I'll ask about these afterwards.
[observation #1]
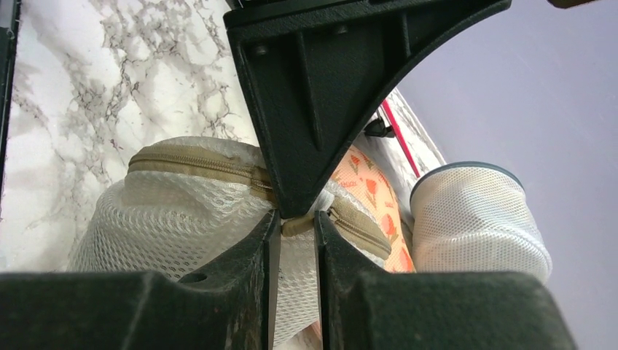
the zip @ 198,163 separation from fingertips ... 5.1 centimeters
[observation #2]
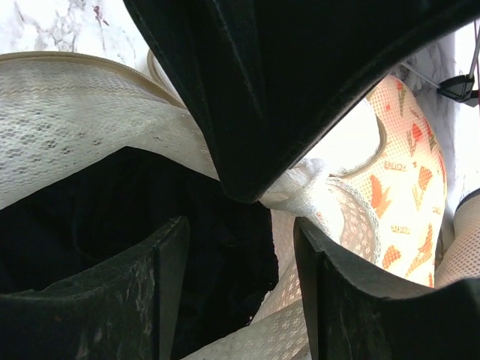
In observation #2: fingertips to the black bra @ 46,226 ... 10.3 centimeters
